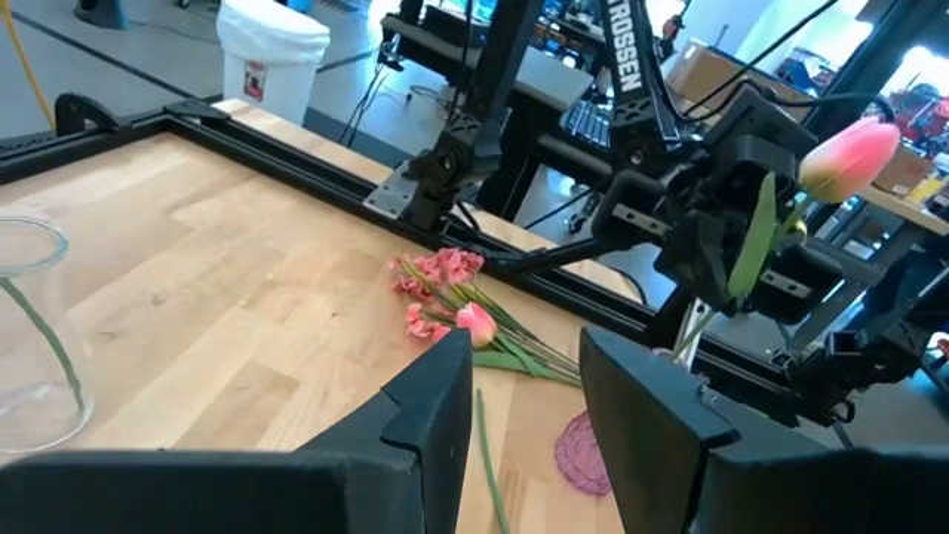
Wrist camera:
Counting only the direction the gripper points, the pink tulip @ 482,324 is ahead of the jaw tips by 0.370 m.
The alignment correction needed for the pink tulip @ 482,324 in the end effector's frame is 0.007 m to the left and 0.173 m down.
